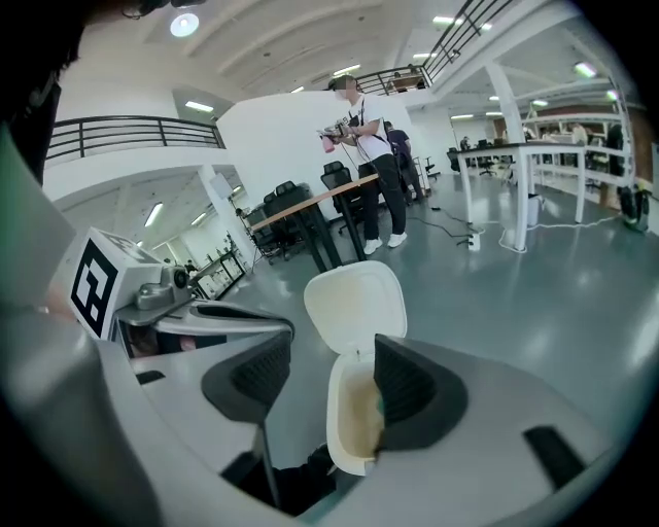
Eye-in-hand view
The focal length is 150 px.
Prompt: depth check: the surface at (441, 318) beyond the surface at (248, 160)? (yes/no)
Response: no

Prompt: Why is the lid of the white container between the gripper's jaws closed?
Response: The lid of the white container is not closed; it is standing open.

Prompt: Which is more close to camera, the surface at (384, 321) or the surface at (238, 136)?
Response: Going with the surface at (384, 321).

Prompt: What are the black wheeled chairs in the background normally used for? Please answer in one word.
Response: Sitting

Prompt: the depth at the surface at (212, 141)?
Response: It's 266 centimetres away.

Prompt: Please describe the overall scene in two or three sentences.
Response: The photo shows a spacious, bright indoor workspace with a glossy grey-green floor, white walls and an upper level with dark railings. In the foreground, the dark jaws of a gripper are positioned around an open white container. Further back, a person in a white top and dark trousers stands near a table, with office chairs and other tables around the room.

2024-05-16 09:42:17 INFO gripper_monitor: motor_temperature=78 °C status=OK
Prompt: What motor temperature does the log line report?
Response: 78 °C

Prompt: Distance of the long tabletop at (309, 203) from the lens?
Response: The depth is 68 centimetres.

